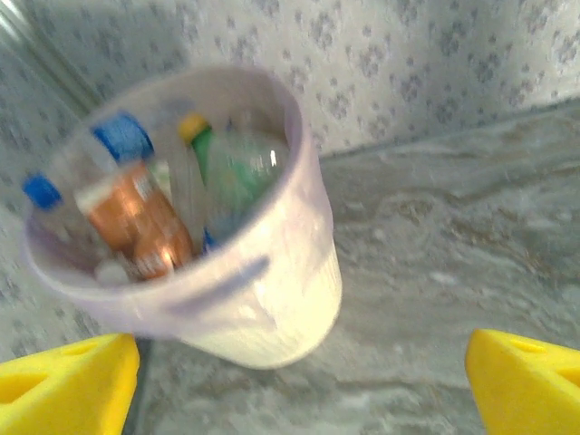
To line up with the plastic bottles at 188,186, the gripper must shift left.
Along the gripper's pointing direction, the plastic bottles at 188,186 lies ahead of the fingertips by 9.7 inches.
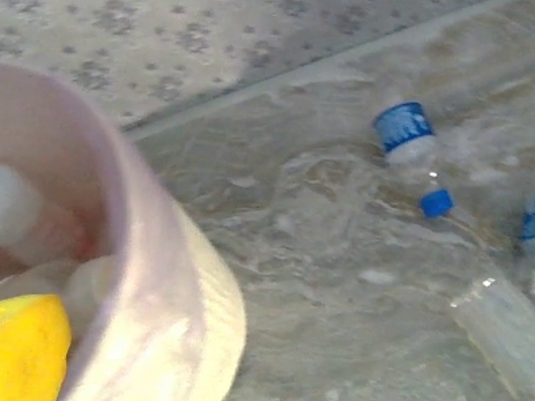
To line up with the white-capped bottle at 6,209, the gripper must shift left.
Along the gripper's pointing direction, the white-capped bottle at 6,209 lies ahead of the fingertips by 10.0 inches.
